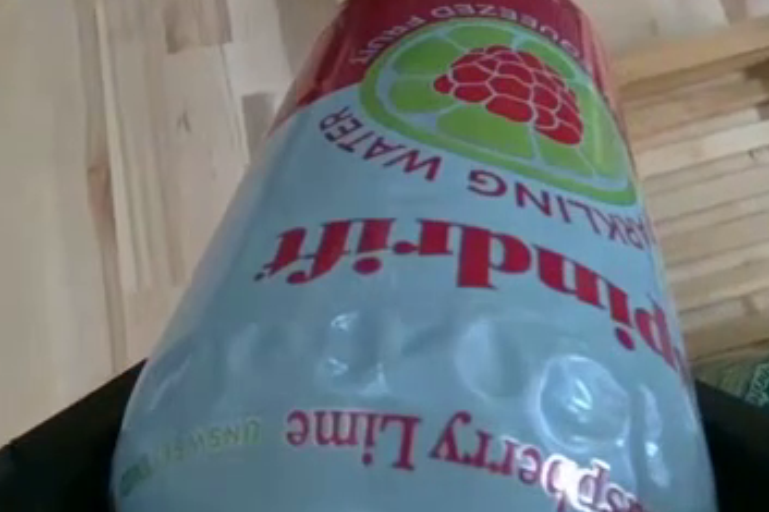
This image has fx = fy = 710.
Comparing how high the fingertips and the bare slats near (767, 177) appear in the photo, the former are lower.
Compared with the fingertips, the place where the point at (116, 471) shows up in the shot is lower.
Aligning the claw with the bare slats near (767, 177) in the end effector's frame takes 23.8cm to the right and 4.3cm down.
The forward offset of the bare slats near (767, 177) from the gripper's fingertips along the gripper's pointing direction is 30.9cm.
